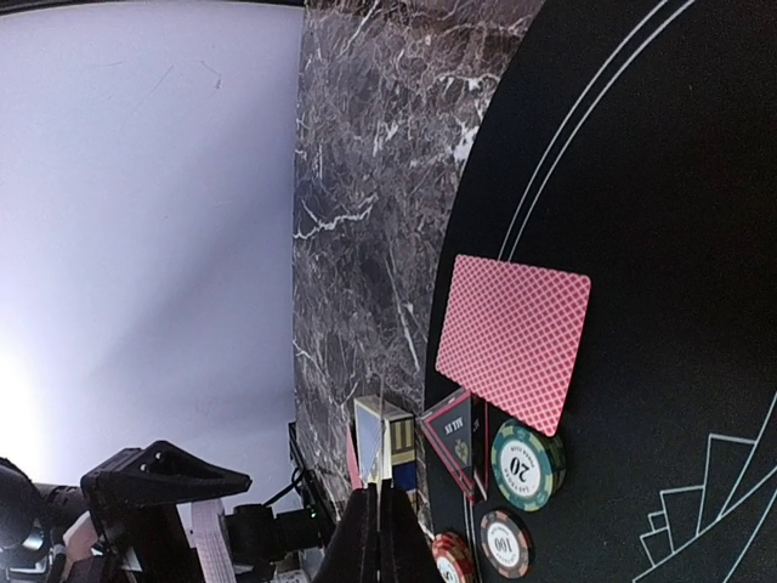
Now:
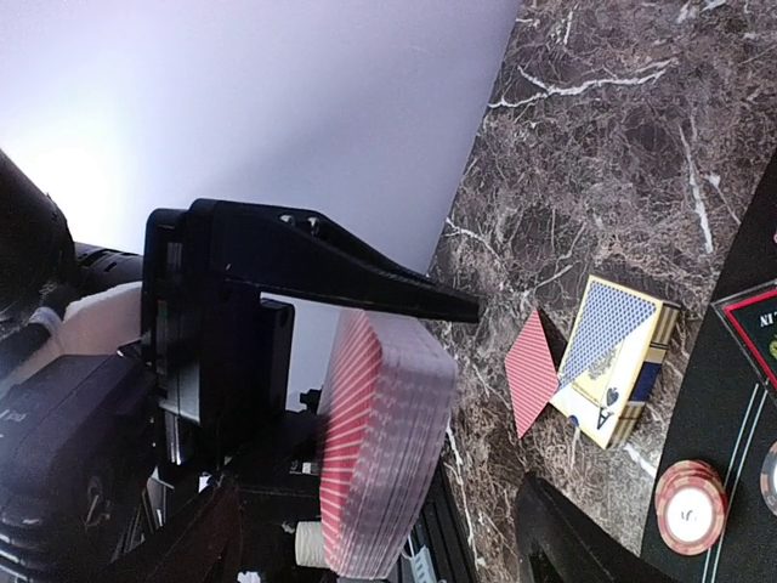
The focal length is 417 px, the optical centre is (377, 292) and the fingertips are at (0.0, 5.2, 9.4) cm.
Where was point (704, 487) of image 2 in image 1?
[447, 556]
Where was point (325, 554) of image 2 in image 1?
out of view
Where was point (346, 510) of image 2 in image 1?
out of view
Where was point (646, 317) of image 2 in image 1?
[383, 433]
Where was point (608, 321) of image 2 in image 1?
[369, 435]
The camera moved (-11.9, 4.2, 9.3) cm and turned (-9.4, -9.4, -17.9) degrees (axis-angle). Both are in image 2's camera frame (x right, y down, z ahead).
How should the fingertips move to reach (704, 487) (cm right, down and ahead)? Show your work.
In image 1: (447, 556)
Lens distortion: too large to triangulate
Estimated depth ≈ 13.7 cm
Right of the camera ≈ 15.2 cm
Down from the camera ≈ 9.1 cm
From the fingertips = (right, down, depth) - fingertips = (15.2, 9.1, 13.7) - (0.0, 5.2, 9.4) = (15.2, 3.9, 4.3) cm
Between the fingers? no
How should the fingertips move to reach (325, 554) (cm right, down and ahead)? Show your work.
In image 1: out of view, so can't triangulate
Estimated depth ≈ 9.8 cm
Right of the camera ≈ -1.4 cm
Down from the camera ≈ 7.1 cm
From the fingertips = (right, down, depth) - fingertips = (-1.4, 7.1, 9.8) - (0.0, 5.2, 9.4) = (-1.4, 1.9, 0.4) cm
Between the fingers? no
